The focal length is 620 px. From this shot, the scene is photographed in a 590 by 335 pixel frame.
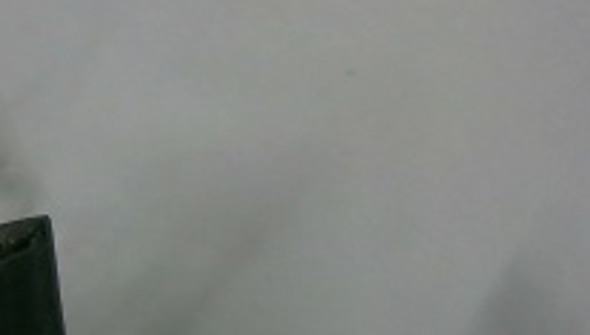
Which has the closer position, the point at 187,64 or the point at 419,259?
the point at 419,259

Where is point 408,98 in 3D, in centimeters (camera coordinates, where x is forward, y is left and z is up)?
(15.4, -2.8, 1.7)

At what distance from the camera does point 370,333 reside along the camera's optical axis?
0.390ft

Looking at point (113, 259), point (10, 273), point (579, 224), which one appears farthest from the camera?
point (579, 224)

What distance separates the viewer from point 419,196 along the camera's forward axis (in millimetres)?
138

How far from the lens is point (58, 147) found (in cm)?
13.2

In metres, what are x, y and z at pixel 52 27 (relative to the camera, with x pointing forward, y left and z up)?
(0.150, 0.057, 0.033)

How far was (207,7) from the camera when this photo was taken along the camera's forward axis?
0.529ft

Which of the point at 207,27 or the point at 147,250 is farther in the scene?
the point at 207,27

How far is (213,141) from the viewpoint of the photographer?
0.14 metres

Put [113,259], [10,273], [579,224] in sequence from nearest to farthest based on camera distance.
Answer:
[10,273]
[113,259]
[579,224]

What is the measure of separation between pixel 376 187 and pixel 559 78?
0.07 meters

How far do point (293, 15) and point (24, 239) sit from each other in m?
0.10

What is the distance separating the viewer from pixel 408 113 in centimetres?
15.1

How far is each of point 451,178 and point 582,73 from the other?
2.22 inches

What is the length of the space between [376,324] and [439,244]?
24 mm

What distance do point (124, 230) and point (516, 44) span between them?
4.52 inches

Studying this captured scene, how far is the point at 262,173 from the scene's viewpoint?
13.6 centimetres

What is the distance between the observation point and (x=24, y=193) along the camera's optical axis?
0.13 metres

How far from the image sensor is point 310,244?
128mm

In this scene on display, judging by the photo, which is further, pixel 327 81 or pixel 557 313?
pixel 327 81

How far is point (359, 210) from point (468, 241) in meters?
0.03

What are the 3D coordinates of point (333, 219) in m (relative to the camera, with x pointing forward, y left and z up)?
(0.132, -0.008, -0.011)
